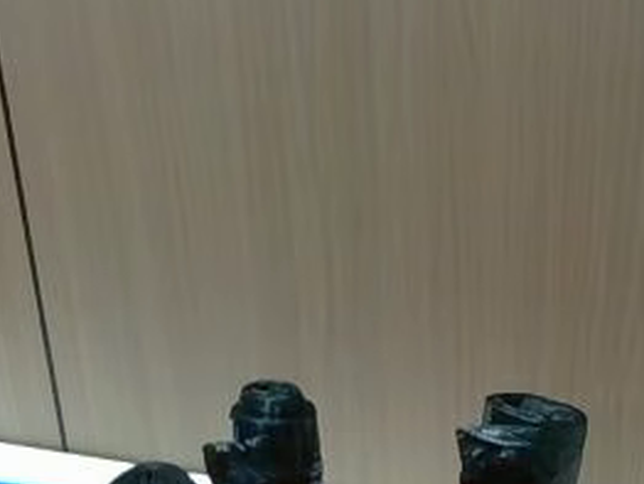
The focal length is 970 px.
The nearer to the camera, of point column 519, row 13 and point column 431, row 443, is point column 519, row 13.
The estimated depth of point column 623, row 315 from the camera is 22 inches.
Point column 431, row 443 and point column 335, row 350 sit about 4 inches from each other.
